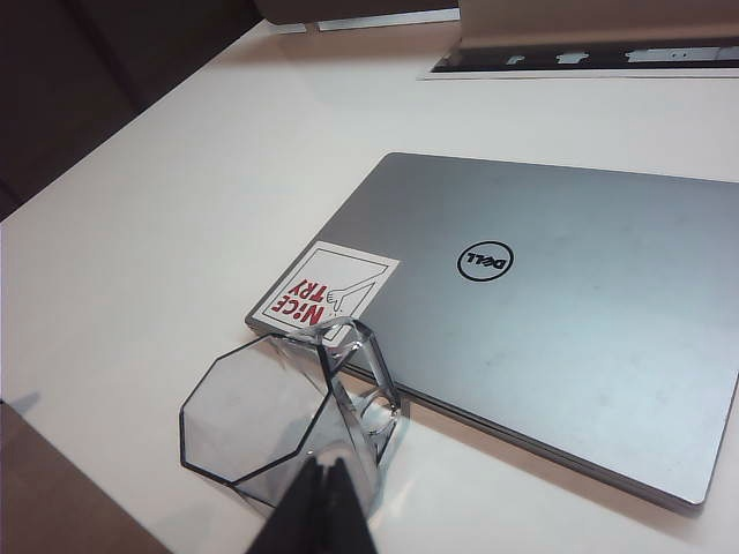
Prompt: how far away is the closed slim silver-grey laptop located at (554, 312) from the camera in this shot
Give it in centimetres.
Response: 33.1 centimetres.

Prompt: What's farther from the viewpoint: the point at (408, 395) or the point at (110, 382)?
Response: The point at (110, 382) is more distant.

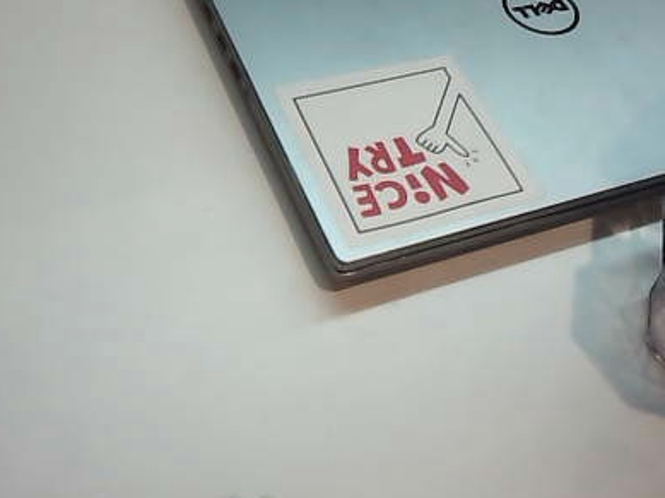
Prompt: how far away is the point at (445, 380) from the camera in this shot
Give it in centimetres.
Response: 29.5 centimetres.

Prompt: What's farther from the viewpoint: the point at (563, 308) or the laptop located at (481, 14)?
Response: The laptop located at (481, 14) is more distant.

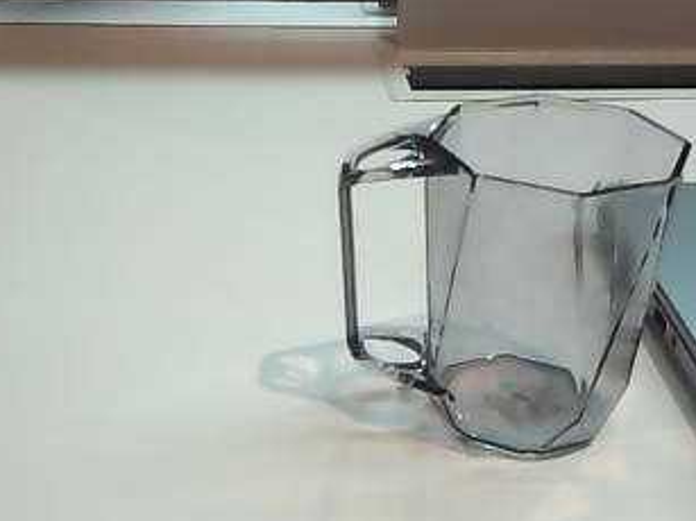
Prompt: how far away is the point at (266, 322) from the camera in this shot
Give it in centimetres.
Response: 41.8 centimetres.

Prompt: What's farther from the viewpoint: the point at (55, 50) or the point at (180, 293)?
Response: The point at (55, 50) is more distant.

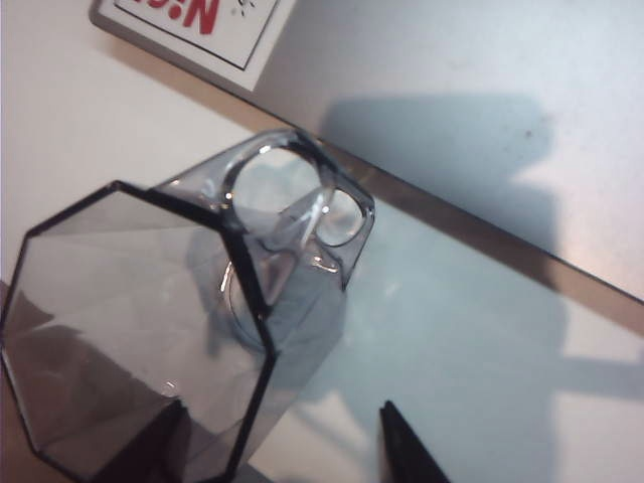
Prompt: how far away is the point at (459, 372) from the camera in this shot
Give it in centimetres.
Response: 18.9 centimetres.

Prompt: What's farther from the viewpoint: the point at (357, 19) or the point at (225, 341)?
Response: The point at (225, 341) is more distant.

